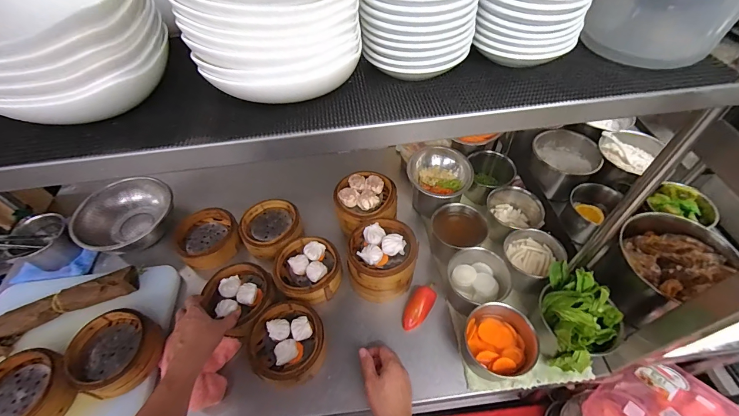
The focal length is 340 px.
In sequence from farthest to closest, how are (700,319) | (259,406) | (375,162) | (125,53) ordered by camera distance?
1. (375,162)
2. (259,406)
3. (700,319)
4. (125,53)

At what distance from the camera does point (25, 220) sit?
2.684 feet

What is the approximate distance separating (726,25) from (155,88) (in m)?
0.563

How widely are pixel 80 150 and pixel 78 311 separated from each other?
58.6 cm

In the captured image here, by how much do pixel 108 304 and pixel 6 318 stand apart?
178 millimetres

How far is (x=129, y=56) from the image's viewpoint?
301mm

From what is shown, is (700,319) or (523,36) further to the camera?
(700,319)

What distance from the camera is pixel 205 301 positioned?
0.706 metres

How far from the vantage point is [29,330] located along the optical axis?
0.699m

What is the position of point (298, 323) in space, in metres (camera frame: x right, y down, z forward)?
(-0.136, 0.221, 0.653)

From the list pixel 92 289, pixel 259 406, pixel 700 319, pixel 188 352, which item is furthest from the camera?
pixel 92 289

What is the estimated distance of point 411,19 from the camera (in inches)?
12.76

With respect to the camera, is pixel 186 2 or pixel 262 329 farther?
pixel 262 329

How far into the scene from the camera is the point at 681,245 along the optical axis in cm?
63.7

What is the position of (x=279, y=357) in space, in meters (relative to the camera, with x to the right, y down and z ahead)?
(-0.163, 0.270, 0.615)

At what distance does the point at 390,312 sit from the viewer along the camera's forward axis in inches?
28.71

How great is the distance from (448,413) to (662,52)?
0.886m

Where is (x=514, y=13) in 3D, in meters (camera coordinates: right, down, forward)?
(0.144, -0.193, 0.338)

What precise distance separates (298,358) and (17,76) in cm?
55.0

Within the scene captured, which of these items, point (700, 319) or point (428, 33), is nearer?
point (428, 33)

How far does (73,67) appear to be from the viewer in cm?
27.2

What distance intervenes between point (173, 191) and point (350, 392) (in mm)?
660

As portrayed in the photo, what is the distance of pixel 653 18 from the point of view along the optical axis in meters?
0.333
